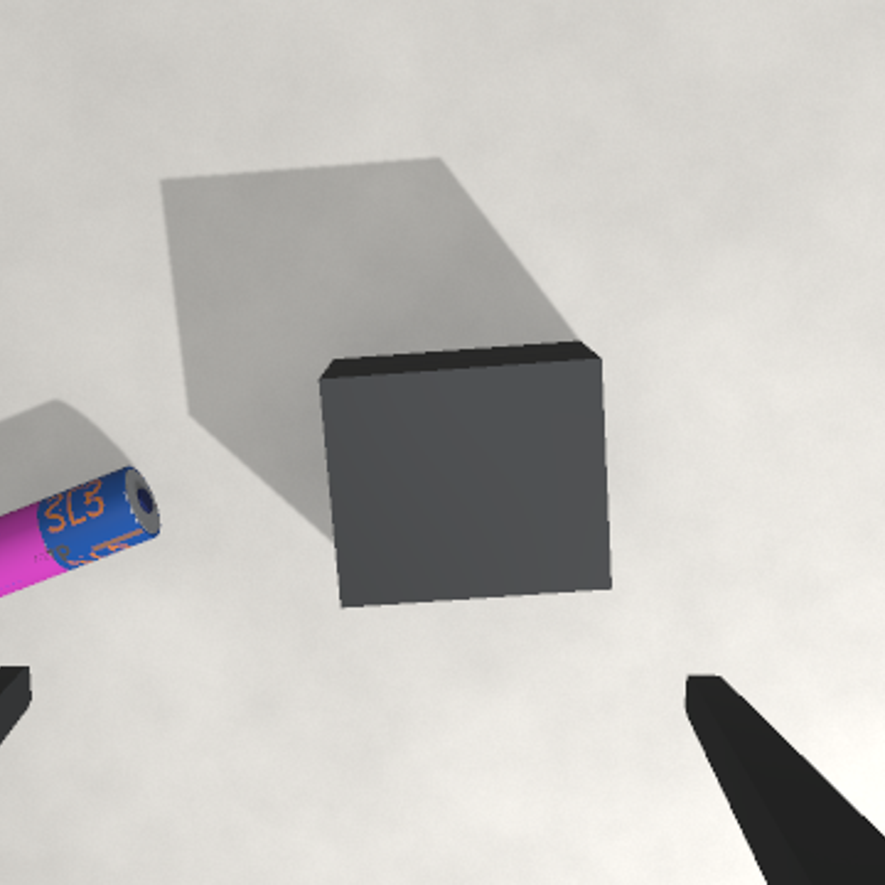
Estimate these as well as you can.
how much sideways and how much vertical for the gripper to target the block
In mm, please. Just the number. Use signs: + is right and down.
(+20, -8)
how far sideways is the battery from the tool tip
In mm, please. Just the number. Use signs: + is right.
-96
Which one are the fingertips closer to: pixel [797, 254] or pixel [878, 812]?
pixel [797, 254]
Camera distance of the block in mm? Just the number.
265
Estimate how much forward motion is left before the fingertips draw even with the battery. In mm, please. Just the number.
122
